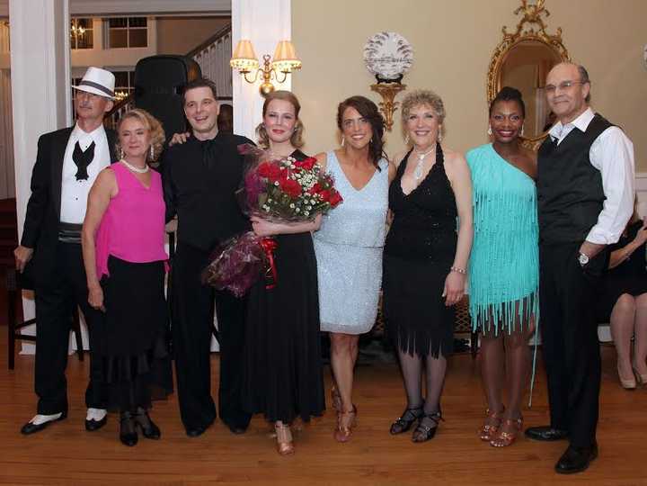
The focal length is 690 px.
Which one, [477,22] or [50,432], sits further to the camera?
[477,22]

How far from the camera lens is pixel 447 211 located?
10.3 feet

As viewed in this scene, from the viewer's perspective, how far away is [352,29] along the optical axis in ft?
16.2

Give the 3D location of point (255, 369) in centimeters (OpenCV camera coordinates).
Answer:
(-31, 58, 318)

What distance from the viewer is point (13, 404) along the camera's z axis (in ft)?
12.7

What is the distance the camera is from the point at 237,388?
3441mm

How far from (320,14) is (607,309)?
110 inches

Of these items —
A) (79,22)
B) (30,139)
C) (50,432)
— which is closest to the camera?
(50,432)

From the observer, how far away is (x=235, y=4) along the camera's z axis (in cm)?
479

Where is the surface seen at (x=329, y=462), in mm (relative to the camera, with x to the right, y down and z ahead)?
(26, 980, 3107)

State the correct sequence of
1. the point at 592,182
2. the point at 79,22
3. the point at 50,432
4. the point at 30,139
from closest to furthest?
the point at 592,182 → the point at 50,432 → the point at 30,139 → the point at 79,22

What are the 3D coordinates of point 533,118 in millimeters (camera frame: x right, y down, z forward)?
(1558, -924, 5152)

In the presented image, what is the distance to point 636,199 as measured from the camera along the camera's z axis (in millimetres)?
4586

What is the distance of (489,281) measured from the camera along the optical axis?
320 cm

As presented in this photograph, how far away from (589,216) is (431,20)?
2595 millimetres

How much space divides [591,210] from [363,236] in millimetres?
979

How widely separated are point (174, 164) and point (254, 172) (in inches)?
18.6

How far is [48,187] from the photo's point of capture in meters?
3.45

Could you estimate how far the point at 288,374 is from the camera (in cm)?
316

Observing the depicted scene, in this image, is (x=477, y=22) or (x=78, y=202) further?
(x=477, y=22)

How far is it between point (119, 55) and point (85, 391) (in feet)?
28.6

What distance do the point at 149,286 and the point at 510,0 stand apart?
3425 mm

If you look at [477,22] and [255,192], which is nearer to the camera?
[255,192]
